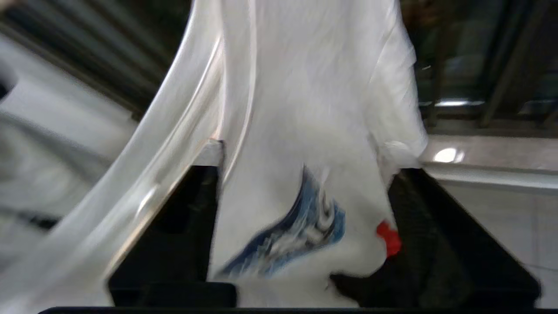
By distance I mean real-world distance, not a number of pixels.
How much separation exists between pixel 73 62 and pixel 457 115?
142.5 centimetres

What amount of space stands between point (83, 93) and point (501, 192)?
1718 millimetres

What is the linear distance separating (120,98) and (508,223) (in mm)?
1659

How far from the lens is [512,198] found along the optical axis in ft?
3.162

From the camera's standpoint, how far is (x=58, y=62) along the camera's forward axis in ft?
3.683

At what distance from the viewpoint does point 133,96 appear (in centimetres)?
137.2

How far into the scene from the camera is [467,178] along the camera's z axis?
972 millimetres

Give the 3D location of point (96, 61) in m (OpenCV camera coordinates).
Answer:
(-0.772, -0.405, 1.172)

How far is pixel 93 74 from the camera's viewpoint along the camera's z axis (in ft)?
3.983

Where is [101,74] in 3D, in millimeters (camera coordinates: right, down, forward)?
(-783, -369, 1228)

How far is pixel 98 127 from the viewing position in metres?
1.355

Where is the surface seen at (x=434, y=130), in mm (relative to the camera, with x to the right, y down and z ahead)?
(465, -85, 856)

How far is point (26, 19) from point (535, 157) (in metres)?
1.669

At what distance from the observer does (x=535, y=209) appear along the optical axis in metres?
0.923

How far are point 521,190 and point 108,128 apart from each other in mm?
1737

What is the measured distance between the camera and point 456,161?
0.835 meters

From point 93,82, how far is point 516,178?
5.444ft

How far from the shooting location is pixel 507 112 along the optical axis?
755mm
